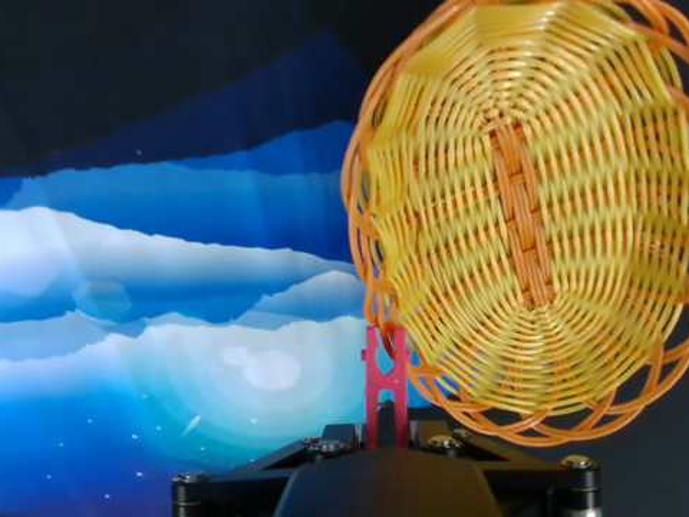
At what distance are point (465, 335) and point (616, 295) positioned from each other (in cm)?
7.4

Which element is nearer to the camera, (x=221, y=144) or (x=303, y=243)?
(x=221, y=144)

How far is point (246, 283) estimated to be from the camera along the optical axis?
316 millimetres

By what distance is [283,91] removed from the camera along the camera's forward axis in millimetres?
261

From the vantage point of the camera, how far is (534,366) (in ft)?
1.059

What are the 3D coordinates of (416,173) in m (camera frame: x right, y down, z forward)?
(0.030, -0.035, 0.268)

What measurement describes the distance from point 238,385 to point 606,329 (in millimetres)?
194

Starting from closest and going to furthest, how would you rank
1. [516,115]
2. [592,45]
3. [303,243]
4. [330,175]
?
[592,45], [516,115], [330,175], [303,243]

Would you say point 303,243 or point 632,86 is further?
point 303,243

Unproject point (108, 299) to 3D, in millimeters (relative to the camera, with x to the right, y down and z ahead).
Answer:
(-113, 20, 320)

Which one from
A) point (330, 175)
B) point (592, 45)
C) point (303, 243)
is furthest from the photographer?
point (303, 243)

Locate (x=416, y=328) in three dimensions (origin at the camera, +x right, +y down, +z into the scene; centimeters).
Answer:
(3.4, 3.3, 30.0)

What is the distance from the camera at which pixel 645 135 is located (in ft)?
0.827

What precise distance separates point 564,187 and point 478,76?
0.066m

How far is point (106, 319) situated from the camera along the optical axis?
327mm

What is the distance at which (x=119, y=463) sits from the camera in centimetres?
39.1

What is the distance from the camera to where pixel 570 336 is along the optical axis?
317mm

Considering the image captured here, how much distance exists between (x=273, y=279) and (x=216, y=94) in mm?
94

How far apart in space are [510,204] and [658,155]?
2.46 inches

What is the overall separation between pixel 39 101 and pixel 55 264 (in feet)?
0.260

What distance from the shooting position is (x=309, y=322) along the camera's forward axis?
332 millimetres

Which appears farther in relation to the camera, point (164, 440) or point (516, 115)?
point (164, 440)

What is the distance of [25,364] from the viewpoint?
1.124 ft
